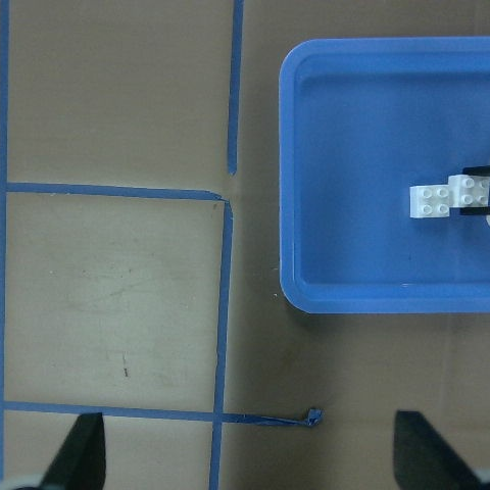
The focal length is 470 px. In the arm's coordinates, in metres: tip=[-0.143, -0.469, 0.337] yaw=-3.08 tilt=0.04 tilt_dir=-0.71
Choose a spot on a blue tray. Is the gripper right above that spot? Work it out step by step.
Blue tray: at (383, 116)
Spot straight below the gripper: (235, 275)
Gap right in the image: about 0.151 m
Gap up in the image: about 0.163 m
Image right, in the arm's axes = (cos(yaw), sin(yaw)) = (cos(-3.08), sin(-3.08)) = (-0.998, -0.062)
Image up, in the arm's axes = (-sin(yaw), cos(yaw)) = (0.062, -0.998)
Move = gap right * image right + gap up * image up = 0.151 * (-0.998, -0.062) + 0.163 * (0.062, -0.998) = (-0.141, -0.172) m
New position = tip + move = (-0.143, -0.469) + (-0.141, -0.172) = (-0.284, -0.641) m
Distance to move = sqrt((-0.141)^2 + (-0.172)^2) = 0.222 m
Lined up (within 0.02 m)? 0.222 >= 0.02, so no
